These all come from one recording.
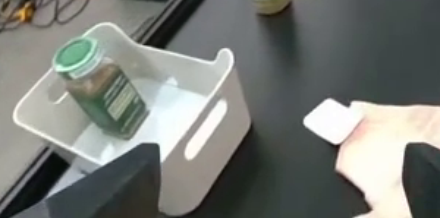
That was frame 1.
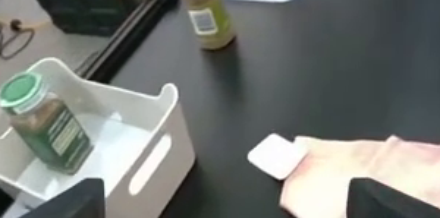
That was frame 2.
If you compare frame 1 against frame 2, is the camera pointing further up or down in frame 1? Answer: Down.
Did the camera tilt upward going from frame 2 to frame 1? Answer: No.
